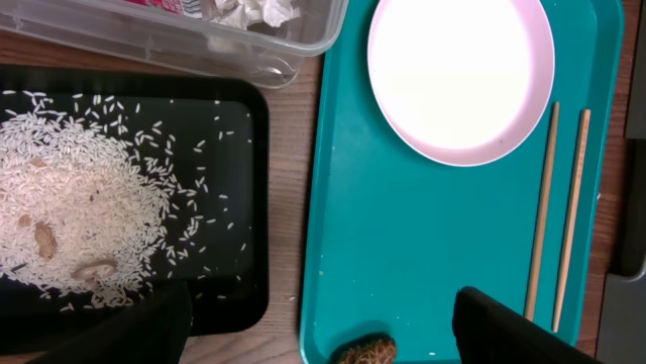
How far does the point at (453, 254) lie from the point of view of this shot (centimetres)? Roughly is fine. 32 cm.
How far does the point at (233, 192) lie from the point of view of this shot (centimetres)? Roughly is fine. 27 cm.
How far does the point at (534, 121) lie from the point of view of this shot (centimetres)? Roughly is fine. 31 cm.
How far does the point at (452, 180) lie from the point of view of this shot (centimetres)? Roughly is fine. 32 cm.
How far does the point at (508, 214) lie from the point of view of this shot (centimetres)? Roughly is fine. 33 cm.
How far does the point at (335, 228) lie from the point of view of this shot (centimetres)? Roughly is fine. 29 cm.
